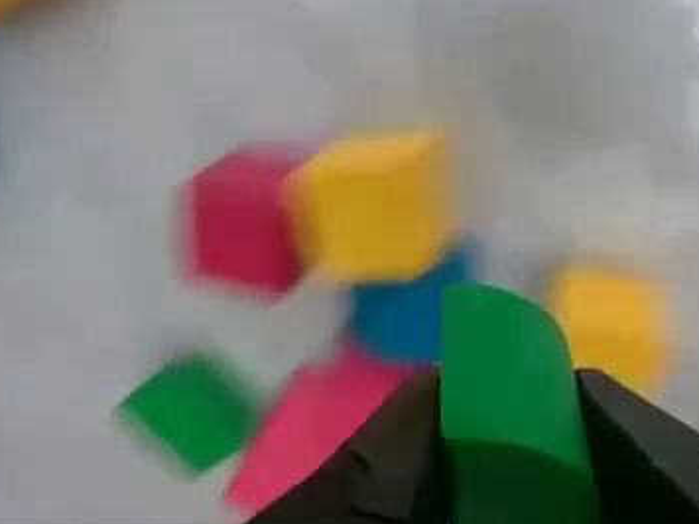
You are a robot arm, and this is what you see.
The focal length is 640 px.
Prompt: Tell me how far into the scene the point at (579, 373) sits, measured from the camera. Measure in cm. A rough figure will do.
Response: About 10 centimetres from the camera.

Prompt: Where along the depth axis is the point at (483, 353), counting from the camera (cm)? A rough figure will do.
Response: The camera is 9 centimetres from the point at (483, 353).

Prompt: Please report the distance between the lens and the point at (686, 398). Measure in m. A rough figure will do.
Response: 0.19 metres from the camera.

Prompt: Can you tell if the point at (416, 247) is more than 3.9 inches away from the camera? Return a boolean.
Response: true

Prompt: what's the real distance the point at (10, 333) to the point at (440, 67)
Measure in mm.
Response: Just about 206 millimetres.

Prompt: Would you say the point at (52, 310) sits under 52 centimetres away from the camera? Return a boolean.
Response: true

